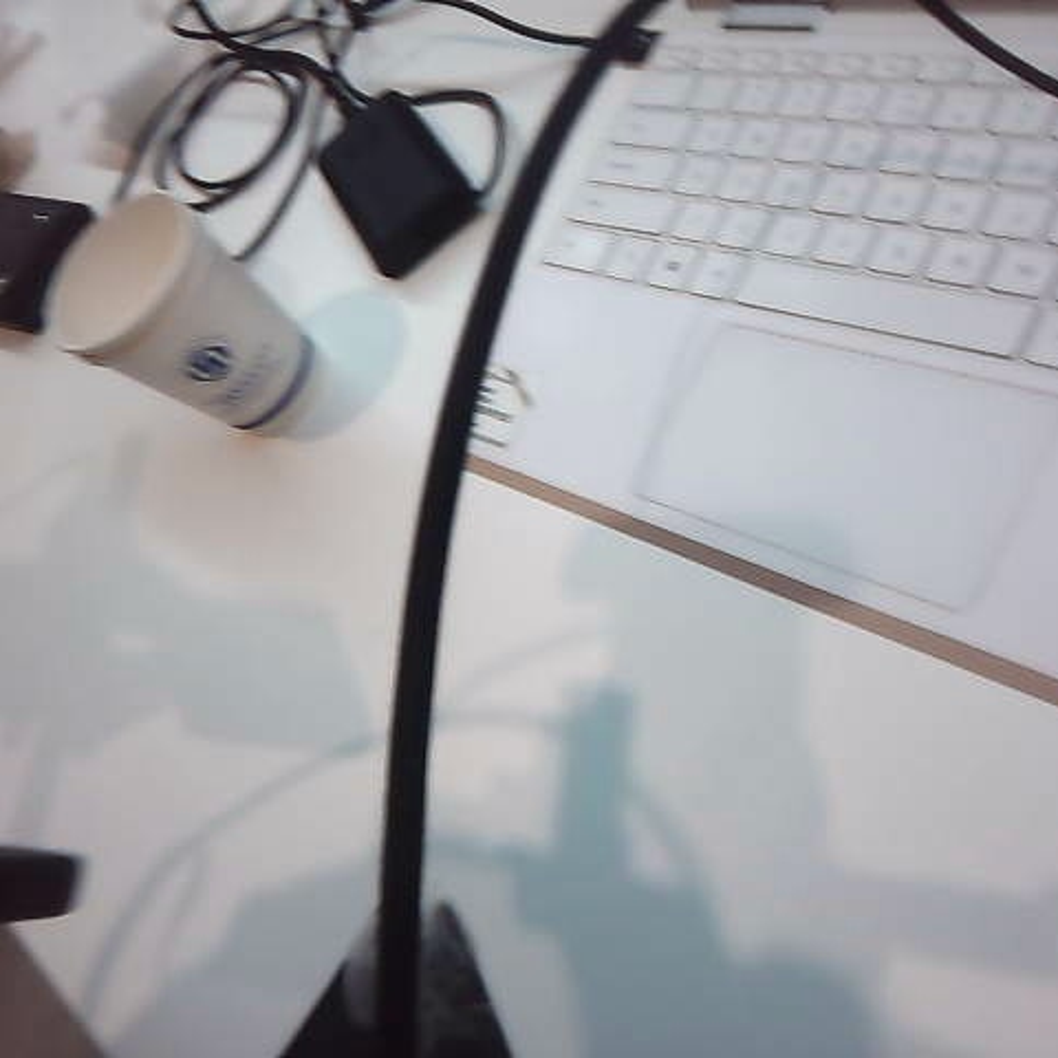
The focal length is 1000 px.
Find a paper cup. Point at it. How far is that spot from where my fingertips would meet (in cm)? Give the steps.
Where the fingertips would meet: pixel (410, 915), depth: about 9.6 cm
Paper cup: pixel (155, 307), depth: about 37.0 cm
Ahead = object depth - fingertip depth = 37.0 - 9.6 = 27.4 cm
Right of the fingertips: about -11.9 cm
Down from the fingertips: about -11.7 cm
Total distance = sqrt(ahead^2 + right^2 + down^2) = sqrt(27.4^2 + (-11.9)^2 + (-11.7)^2) = 32.1 cm
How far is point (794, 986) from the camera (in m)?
0.26
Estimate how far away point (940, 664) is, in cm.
27.6
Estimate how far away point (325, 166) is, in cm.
47.9
